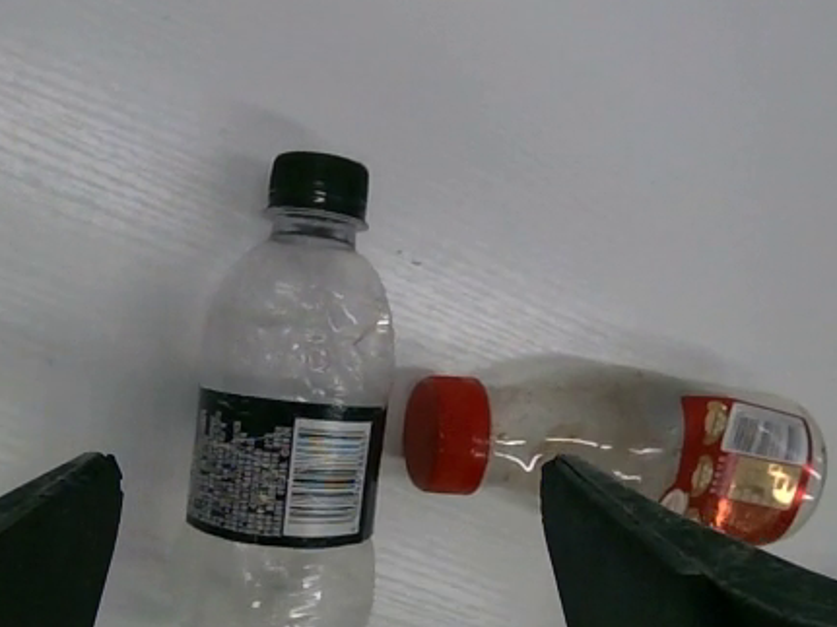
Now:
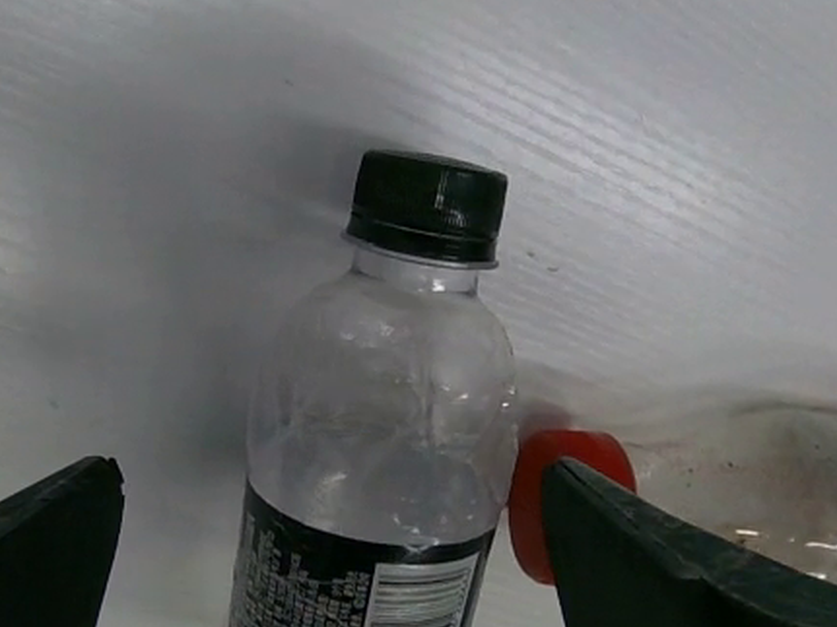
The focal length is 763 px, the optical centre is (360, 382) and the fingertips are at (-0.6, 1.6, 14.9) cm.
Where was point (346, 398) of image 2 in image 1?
[271, 308]
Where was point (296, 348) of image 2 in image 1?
[235, 284]
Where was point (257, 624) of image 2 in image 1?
[209, 492]
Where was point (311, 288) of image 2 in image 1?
[243, 253]
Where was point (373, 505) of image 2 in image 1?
[292, 375]
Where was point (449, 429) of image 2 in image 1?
[343, 328]
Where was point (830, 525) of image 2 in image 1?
[638, 436]
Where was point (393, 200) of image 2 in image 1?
[295, 180]
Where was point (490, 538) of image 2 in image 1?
[381, 419]
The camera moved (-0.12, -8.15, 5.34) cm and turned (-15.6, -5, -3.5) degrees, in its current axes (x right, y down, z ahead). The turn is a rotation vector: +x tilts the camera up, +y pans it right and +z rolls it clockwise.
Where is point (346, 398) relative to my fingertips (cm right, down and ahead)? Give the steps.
Same point in image 1: (271, 308)
Lens distortion: small
Without the rotation = (271, 308) rotated by (15.6, 5, 3.5) degrees = (346, 84)
Shift in y = 84 - 398 = -314 px
Pixels from centre = 84 - 382 = -298 px
Depth = (focal length × move down - pixels from centre × move ahead) / shift = (763 × (-8.15) - (-298) × 5.34) / (-314) = (-6218.45 - (-1591.32)) / (-314) = -4627.13 / (-314) = 14.7 cm
Right of the camera = (x - centre x) × depth / focal length = (346 - 360) × 14.7 / 763 = -0.3 cm
Down from the camera = (y - centre y) × depth / focal length = (398 - 382) × 14.7 / 763 = 0.3 cm
Offset = (right, down, depth) - fingertips = (-0.3, 0.3, 14.7) - (-0.6, 1.6, 14.9) = (0.3, -1.3, -0.2) cm
If I closed now, would that point be between the fingertips? maybe
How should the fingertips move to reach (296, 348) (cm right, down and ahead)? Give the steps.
Same point in image 1: (235, 284)
Lens distortion: small
Without the rotation = (235, 284) rotated by (15.6, 5, 3.5) degrees = (309, 56)
Shift in y = 56 - 348 = -292 px
Pixels from centre = 56 - 382 = -326 px
Depth = (focal length × move down - pixels from centre × move ahead) / shift = (763 × (-8.15) - (-326) × 5.34) / (-292) = (-6218.45 - (-1740.84)) / (-292) = -4477.61 / (-292) = 15.3 cm
Right of the camera = (x - centre x) × depth / focal length = (296 - 360) × 15.3 / 763 = -1.3 cm
Down from the camera = (y - centre y) × depth / focal length = (348 - 382) × 15.3 / 763 = -0.7 cm
Offset = (right, down, depth) - fingertips = (-1.3, -0.7, 15.3) - (-0.6, 1.6, 14.9) = (-0.7, -2.3, 0.4) cm
If I closed now, would that point be between the fingertips? no
